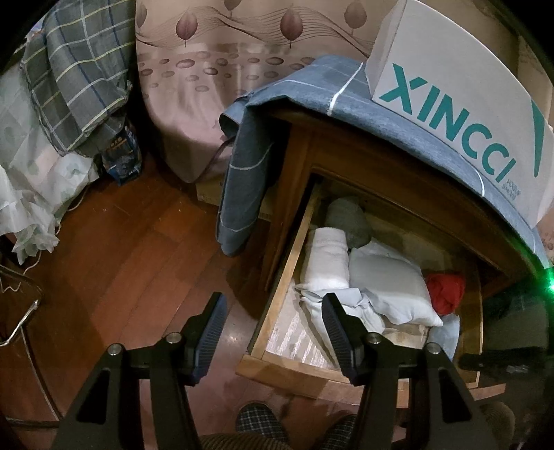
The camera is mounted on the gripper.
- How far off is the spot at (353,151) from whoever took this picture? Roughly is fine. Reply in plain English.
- The estimated depth of the spot at (353,151) from the camera is 7 inches.
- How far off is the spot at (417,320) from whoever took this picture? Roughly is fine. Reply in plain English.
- The estimated depth of the spot at (417,320) from the camera is 9 inches.
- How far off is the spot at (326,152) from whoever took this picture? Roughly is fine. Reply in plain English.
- The estimated depth of the spot at (326,152) from the camera is 7 inches.
